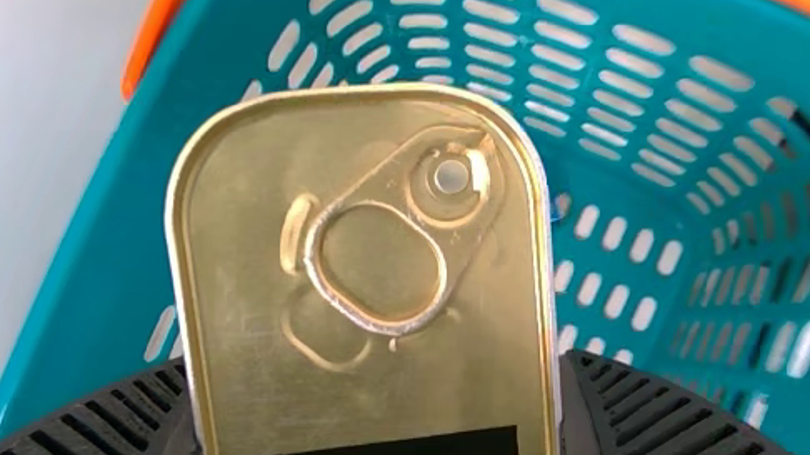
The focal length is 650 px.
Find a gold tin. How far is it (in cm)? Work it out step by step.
Location: (357, 230)
Edges: (196, 413), (553, 389)
Span in the image = sqrt((553 - 196)^2 + (413 - 389)^2) = 358 px
True span: about 5.6 cm
Distance from the camera = focal length * true span / span in the image = 650 * 5.6 / 358 = 10.2 cm
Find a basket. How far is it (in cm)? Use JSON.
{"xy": [749, 134], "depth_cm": 28.5}
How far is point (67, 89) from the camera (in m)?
0.299
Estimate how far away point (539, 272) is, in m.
0.104
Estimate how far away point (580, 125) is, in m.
0.361
